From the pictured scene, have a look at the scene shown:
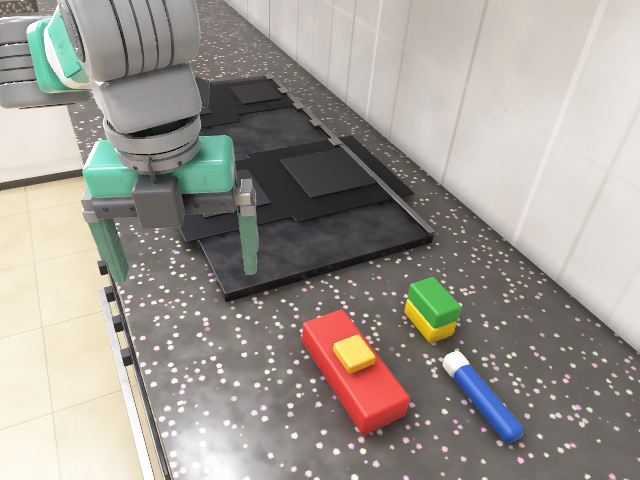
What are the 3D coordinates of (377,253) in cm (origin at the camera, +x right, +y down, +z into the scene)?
(11.1, 2.6, 102.0)

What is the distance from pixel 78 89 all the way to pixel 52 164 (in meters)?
2.416

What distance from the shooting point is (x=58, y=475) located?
156.1 centimetres

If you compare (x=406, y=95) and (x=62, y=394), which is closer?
(x=406, y=95)

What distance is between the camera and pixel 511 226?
42.50 inches

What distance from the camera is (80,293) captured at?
7.023ft

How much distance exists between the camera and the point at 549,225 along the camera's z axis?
38.96 inches

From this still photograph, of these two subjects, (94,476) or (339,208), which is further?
(94,476)

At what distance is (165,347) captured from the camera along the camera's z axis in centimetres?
83.0

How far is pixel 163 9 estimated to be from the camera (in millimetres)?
325

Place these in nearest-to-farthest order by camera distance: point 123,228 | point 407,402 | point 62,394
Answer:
point 407,402 → point 123,228 → point 62,394

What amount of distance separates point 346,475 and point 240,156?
798mm

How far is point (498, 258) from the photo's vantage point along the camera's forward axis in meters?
1.056

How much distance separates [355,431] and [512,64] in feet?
2.330

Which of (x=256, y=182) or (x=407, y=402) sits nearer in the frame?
(x=407, y=402)

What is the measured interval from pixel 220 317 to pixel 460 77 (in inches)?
27.50

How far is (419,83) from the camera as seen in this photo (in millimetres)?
1241

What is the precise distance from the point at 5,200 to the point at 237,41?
1499 mm

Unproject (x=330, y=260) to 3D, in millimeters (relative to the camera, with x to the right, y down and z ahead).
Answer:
(20, 38, 985)

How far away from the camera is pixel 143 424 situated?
170.6 centimetres

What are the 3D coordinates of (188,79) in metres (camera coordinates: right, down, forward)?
(-0.093, -0.113, 0.373)

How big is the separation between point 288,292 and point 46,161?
7.279 ft

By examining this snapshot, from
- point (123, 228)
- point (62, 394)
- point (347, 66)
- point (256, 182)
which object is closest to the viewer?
point (123, 228)
